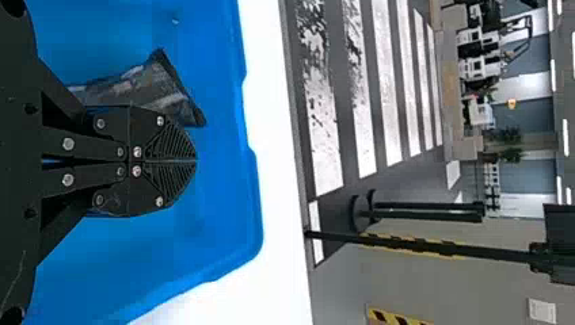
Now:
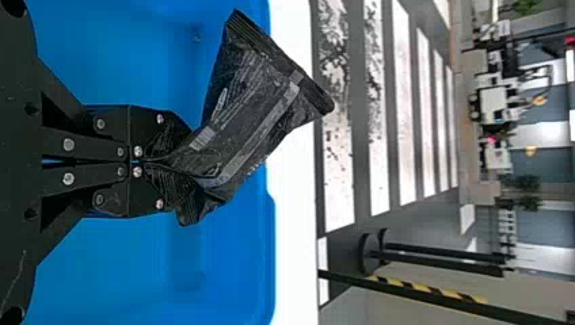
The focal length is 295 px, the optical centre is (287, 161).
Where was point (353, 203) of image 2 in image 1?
[340, 167]
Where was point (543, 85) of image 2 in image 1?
[523, 37]
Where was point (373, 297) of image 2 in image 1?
[365, 253]
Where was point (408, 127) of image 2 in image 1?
[391, 90]
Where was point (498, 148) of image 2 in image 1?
[481, 104]
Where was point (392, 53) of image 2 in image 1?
[370, 15]
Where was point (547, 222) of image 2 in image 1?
[528, 172]
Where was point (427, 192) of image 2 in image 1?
[413, 152]
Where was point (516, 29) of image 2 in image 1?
out of view
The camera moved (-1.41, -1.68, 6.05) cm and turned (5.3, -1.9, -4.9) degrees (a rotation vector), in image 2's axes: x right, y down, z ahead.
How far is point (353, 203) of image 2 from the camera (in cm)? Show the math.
Same point in image 1: (340, 167)
Lens distortion: small
With the camera's turn undone = (340, 167) rotated by (-5.3, 1.9, 4.9) degrees = (349, 200)
Parallax in x = 349 - 353 = -4 px, too small to triangulate
Depth by eye: about 220.0 cm
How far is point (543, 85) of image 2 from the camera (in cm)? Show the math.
Same point in image 1: (523, 37)
Lens distortion: small
With the camera's turn undone = (523, 37) rotated by (-5.3, 1.9, 4.9) degrees = (540, 86)
Parallax in x = 540 - 543 = -3 px, too small to triangulate
Depth by eye: about 1012.7 cm
